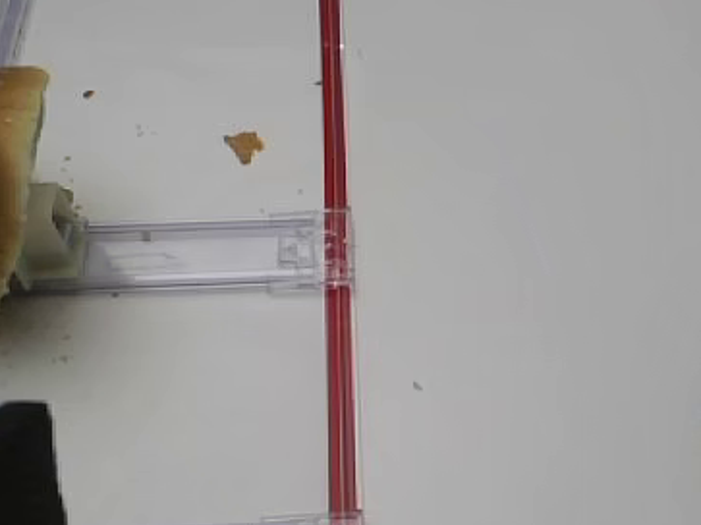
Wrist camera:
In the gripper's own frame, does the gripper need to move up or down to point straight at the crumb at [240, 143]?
down

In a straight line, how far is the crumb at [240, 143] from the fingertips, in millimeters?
341

